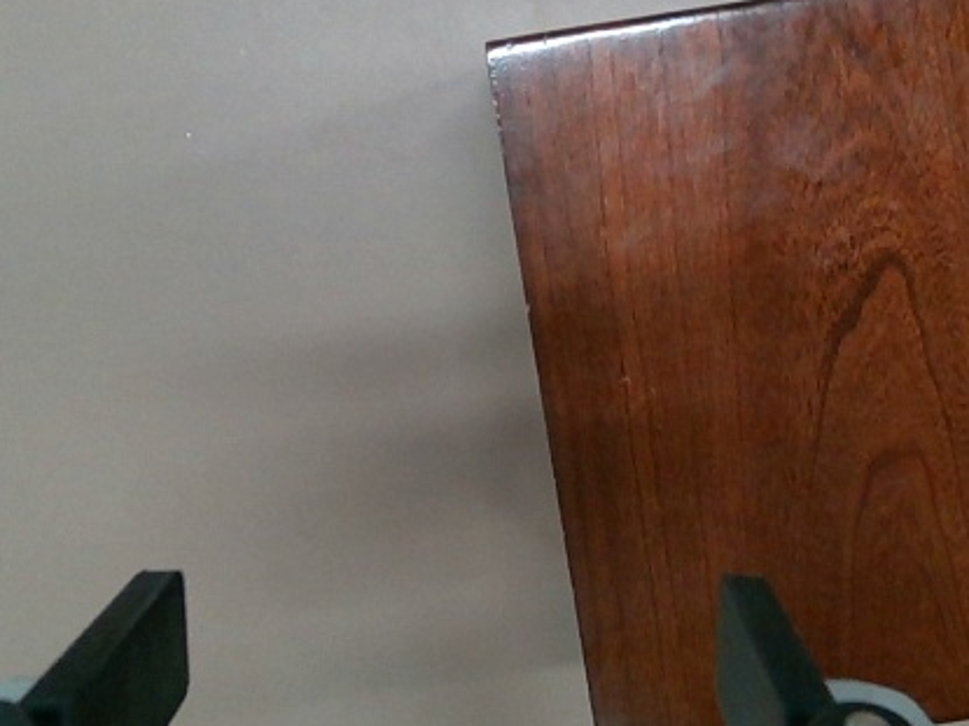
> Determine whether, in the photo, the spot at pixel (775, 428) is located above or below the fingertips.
Above.
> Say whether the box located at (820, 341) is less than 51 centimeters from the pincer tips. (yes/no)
Yes.
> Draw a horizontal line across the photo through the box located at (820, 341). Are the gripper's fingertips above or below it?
Below.
